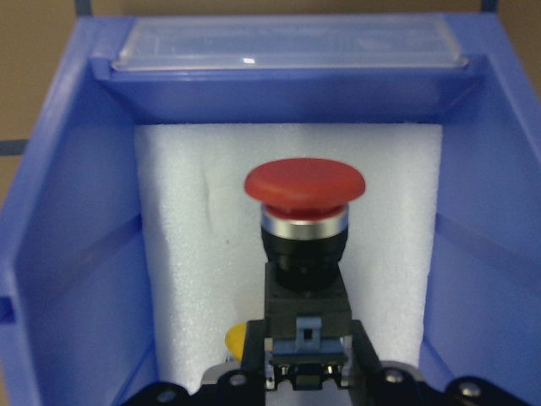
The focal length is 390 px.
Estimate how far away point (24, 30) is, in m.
0.234
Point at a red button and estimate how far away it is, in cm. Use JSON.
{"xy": [303, 188], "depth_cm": 12.8}
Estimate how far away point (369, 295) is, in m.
0.238
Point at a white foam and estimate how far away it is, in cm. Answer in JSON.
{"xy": [205, 254], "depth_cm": 23.2}
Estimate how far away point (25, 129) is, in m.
0.247
